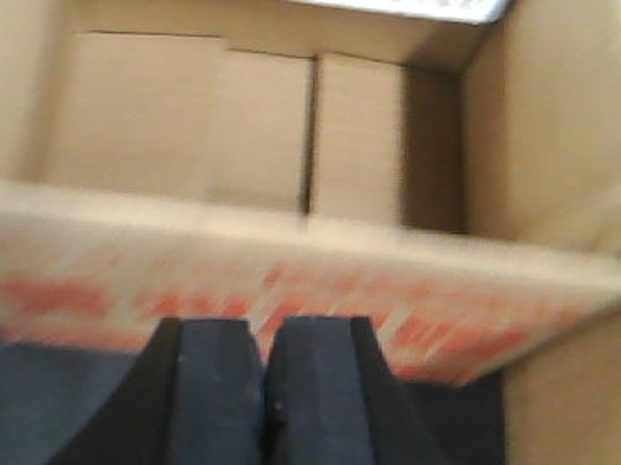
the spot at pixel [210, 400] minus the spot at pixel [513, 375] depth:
-0.28 m.
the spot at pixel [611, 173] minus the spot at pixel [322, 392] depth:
0.17 m.
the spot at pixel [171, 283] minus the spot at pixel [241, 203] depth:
-0.10 m.
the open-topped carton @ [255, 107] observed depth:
0.37 m.
